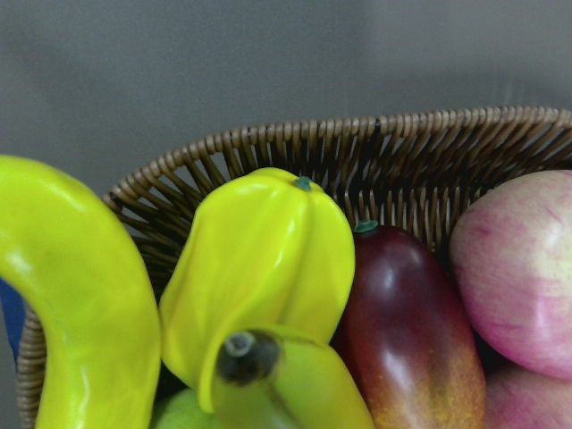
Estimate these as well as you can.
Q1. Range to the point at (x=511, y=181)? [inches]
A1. The camera sees the point at (x=511, y=181) at a depth of 6.8 inches.

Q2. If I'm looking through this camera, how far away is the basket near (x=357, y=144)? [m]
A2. The distance from the camera to the basket near (x=357, y=144) is 0.164 metres.

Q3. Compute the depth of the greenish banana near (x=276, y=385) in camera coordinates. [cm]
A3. The greenish banana near (x=276, y=385) appears at a camera distance of 9.5 centimetres.

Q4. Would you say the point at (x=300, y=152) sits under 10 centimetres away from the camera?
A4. no

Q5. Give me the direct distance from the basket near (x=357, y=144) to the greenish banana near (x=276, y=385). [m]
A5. The Euclidean distance from the basket near (x=357, y=144) to the greenish banana near (x=276, y=385) measures 0.101 metres.

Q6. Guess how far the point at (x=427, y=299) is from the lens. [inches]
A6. The distance from the camera to the point at (x=427, y=299) is 6.2 inches.

